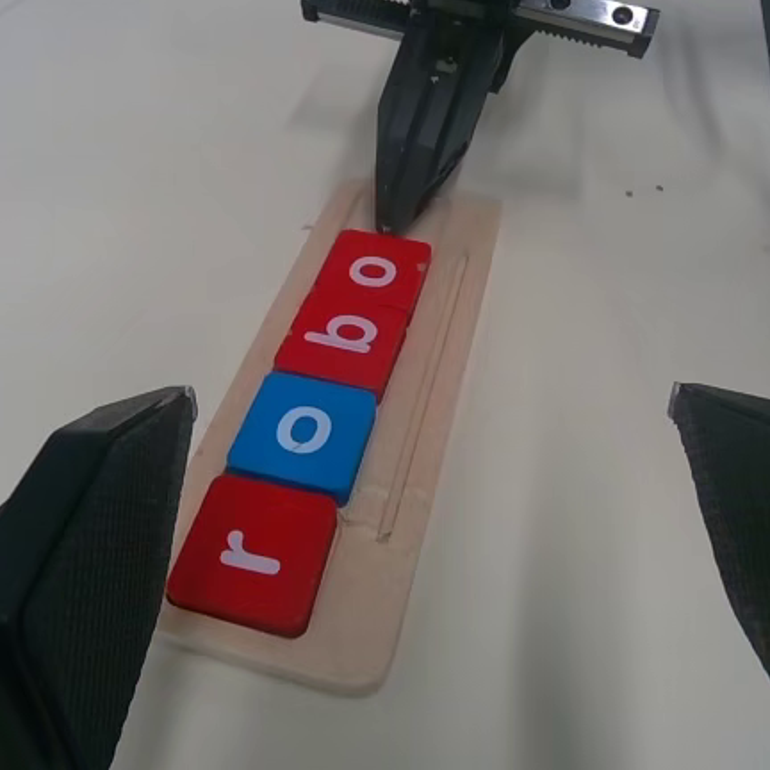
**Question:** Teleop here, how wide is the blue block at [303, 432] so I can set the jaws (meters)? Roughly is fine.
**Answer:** My estimate is 0.03 m.

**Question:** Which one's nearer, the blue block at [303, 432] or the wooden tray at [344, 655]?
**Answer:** The wooden tray is closer.

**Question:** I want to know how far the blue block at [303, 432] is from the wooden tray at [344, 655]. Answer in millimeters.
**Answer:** Roughly 54 mm.

